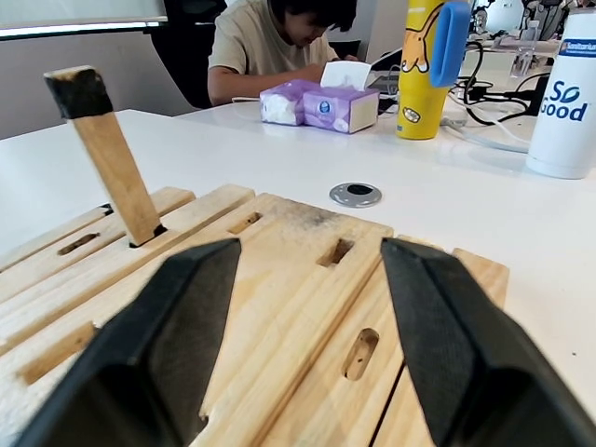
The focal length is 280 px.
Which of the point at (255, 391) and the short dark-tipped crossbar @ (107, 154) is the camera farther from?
The short dark-tipped crossbar @ (107, 154).

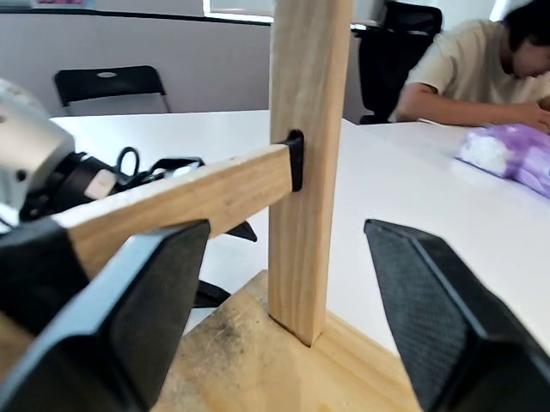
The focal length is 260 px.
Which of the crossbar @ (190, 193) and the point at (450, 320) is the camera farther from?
The crossbar @ (190, 193).

